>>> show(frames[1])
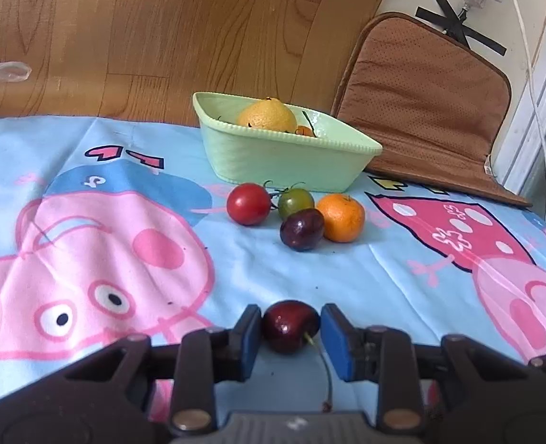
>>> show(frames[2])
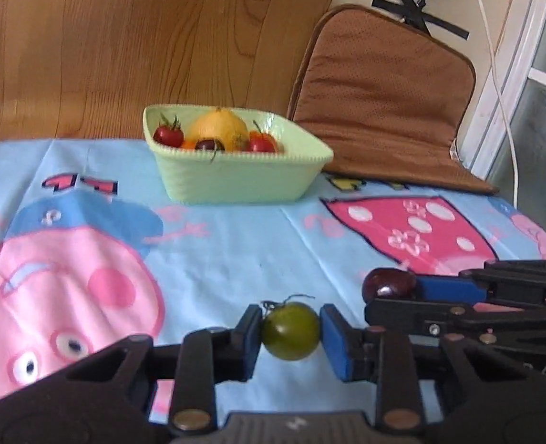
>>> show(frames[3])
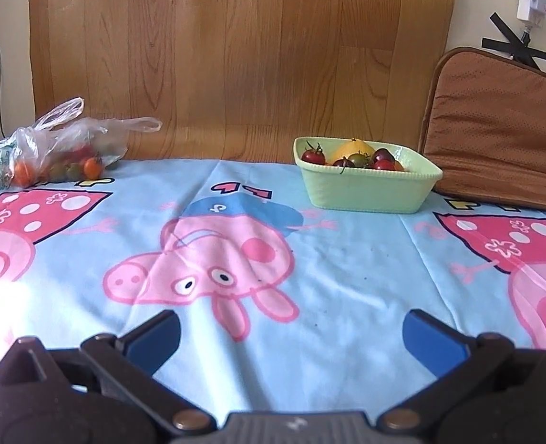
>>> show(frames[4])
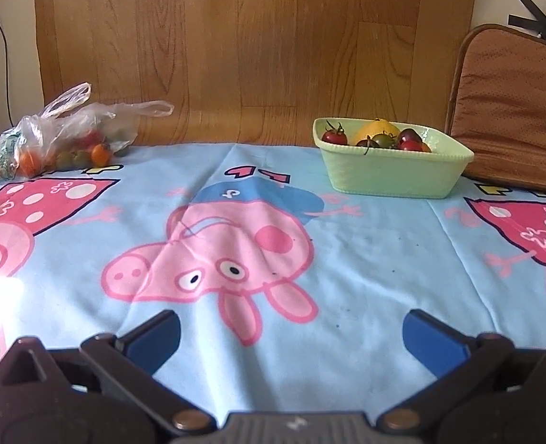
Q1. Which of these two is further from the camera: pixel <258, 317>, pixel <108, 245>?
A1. Pixel <108, 245>.

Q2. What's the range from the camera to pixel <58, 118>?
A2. Approximately 44.5 centimetres.

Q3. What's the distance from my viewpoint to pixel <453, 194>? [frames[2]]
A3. Approximately 46.9 centimetres.

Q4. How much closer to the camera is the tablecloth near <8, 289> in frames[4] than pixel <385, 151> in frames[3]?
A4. 20.0 centimetres.

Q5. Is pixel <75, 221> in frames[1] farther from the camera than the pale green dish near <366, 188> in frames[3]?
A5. No.

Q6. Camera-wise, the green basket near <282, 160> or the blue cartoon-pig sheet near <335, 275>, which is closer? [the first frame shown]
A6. The blue cartoon-pig sheet.

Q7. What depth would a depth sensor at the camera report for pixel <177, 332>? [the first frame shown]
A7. Approximately 15.0 centimetres.

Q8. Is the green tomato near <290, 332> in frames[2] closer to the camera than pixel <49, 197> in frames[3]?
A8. Yes.

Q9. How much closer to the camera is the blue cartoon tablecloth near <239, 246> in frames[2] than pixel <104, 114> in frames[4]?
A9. 18.5 centimetres.

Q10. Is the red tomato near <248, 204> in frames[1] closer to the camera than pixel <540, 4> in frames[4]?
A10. Yes.

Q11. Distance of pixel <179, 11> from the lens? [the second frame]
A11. Approximately 38.1 centimetres.

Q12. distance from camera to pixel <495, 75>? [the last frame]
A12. Approximately 44.3 centimetres.

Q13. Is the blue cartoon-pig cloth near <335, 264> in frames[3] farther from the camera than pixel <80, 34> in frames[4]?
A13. No.

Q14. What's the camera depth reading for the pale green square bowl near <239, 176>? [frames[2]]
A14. Approximately 29.3 centimetres.

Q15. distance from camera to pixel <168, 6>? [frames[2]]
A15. Approximately 37.1 centimetres.

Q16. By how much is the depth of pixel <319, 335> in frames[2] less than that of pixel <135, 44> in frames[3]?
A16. 37.4 centimetres.

